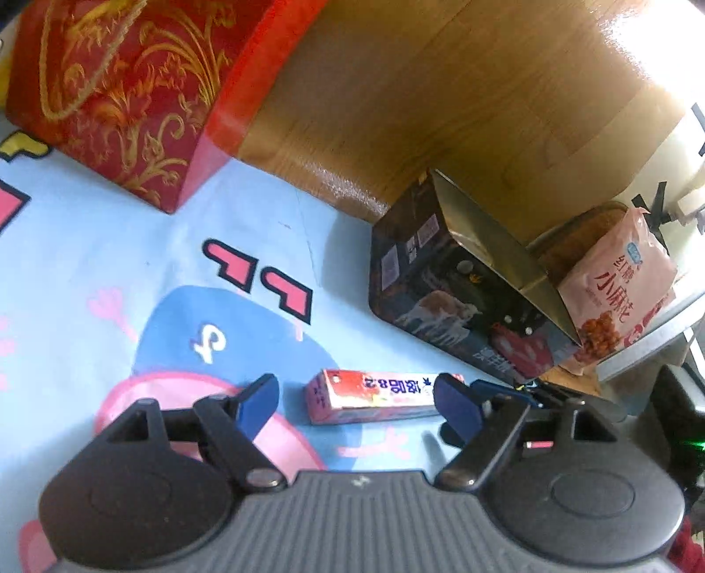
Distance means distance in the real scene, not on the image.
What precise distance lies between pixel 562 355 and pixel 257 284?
26.5 cm

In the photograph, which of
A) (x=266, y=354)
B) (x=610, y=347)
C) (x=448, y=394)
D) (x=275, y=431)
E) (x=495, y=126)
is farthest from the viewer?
(x=610, y=347)

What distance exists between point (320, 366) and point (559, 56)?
0.311 m

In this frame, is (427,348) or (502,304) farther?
(427,348)

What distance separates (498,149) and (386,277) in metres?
0.172

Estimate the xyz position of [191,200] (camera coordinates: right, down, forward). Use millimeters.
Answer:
(-113, -68, 190)

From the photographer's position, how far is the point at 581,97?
0.204 meters

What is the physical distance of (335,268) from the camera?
0.239 m

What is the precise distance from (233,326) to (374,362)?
93 millimetres

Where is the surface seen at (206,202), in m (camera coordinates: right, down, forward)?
(-0.104, -0.067, 0.196)

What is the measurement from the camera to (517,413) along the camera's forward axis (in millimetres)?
84

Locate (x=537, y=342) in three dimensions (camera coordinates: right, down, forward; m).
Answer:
(0.150, 0.034, 0.249)

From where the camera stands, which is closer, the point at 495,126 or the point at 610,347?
the point at 495,126

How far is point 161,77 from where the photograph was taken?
0.112 metres

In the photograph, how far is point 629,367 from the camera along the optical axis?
21.05 inches

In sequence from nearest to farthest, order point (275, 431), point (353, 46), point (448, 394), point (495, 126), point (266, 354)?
1. point (448, 394)
2. point (275, 431)
3. point (266, 354)
4. point (353, 46)
5. point (495, 126)

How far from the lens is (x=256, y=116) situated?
235mm

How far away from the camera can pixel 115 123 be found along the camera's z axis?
0.416 ft

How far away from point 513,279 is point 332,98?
206mm

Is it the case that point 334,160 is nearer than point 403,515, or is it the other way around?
point 403,515

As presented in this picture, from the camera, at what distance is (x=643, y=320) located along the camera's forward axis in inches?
13.75

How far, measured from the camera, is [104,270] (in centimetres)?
12.9

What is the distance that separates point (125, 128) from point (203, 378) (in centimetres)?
14.7
